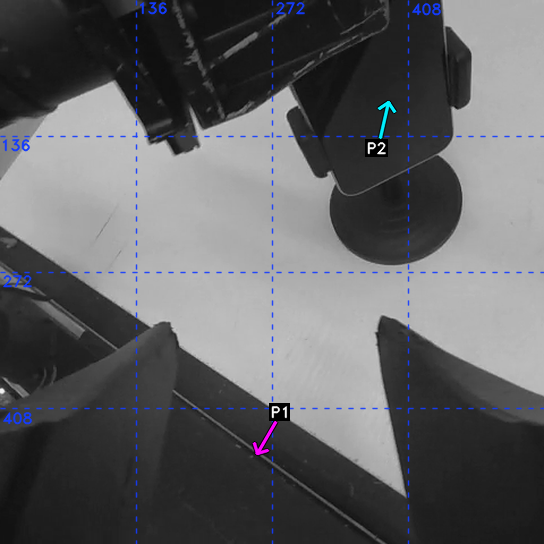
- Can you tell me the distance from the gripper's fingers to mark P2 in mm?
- Distance is 141 millimeters.
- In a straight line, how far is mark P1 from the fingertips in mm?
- approx 238 millimeters
